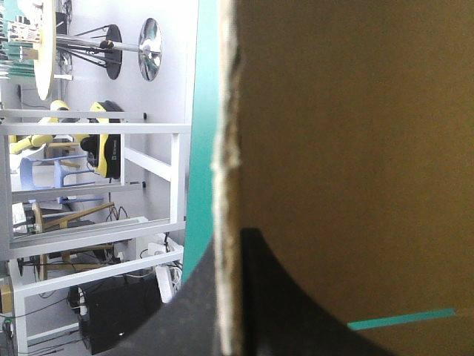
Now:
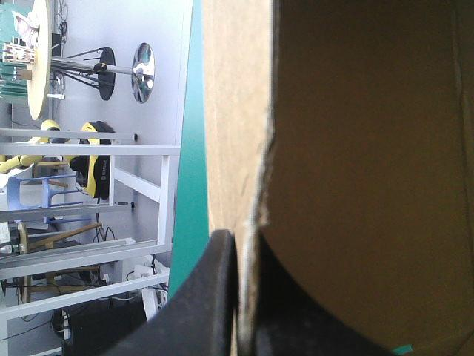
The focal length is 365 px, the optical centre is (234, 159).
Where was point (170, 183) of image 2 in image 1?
[181, 162]
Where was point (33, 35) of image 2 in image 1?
[37, 13]
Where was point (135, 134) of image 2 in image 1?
[144, 113]
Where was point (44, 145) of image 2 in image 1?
[54, 125]
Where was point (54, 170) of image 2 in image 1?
[65, 151]
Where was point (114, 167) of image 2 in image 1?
[124, 146]
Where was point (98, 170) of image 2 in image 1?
[109, 149]
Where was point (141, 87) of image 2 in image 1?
[148, 65]
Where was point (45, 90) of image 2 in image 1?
[52, 70]
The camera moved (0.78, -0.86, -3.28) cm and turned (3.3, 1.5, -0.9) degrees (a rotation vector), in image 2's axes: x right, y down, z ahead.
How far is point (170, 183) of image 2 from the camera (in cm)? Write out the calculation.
Same point in image 1: (181, 162)
Lens distortion: small
Without the rotation = (181, 162) rotated by (-3.3, -1.5, 0.9) degrees = (171, 182)
Shift in x = 171 - 170 = 1 px, too small to triangulate
Estimated depth ~ 219.4 cm
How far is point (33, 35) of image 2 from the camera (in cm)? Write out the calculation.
Same point in image 1: (37, 13)
Lens distortion: small
Without the rotation = (37, 13) rotated by (-3.3, -1.5, 0.9) degrees = (31, 32)
Shift in y = 32 - 35 = -3 px, too small to triangulate
Estimated depth ~ 247.3 cm
